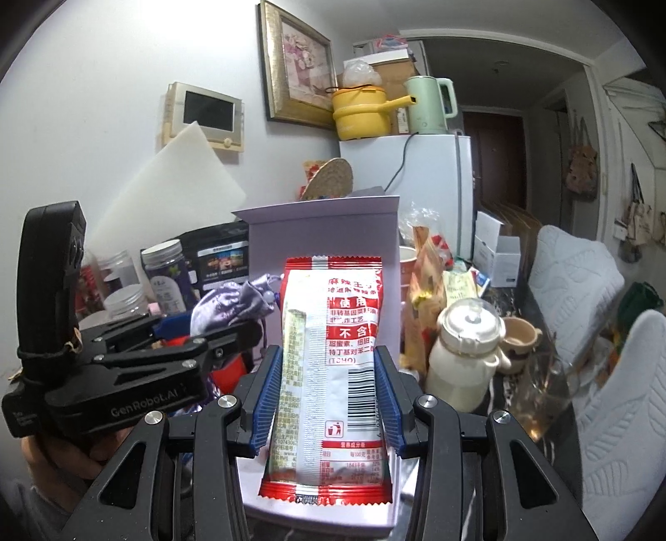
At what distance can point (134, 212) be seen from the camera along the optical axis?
0.36 meters

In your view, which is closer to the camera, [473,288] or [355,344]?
[355,344]

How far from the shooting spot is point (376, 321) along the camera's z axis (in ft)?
0.42

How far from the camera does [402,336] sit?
0.36m

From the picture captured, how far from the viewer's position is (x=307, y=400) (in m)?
0.11

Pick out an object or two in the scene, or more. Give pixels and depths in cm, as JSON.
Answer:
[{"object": "cream teapot", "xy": [464, 358], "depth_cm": 26.4}, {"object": "pouch", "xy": [231, 306], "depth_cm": 15.6}, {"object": "lavender box", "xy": [321, 233], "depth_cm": 35.6}, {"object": "white fridge", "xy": [433, 187], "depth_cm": 82.9}]

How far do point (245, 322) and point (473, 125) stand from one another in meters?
3.92

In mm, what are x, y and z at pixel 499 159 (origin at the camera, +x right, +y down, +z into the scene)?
(2373, -1717, 2650)

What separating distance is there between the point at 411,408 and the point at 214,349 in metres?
0.11

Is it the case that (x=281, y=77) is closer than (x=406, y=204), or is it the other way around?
(x=281, y=77)

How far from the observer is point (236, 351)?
146 millimetres

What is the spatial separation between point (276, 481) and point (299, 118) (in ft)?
2.99

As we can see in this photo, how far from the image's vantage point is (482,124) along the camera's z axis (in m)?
2.55

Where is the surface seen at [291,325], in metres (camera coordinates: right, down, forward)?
(-0.018, 0.021, 0.129)

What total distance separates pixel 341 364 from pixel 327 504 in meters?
0.07

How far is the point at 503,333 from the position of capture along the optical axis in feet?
0.84

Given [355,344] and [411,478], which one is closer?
[355,344]

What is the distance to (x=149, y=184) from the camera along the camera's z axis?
1.225ft
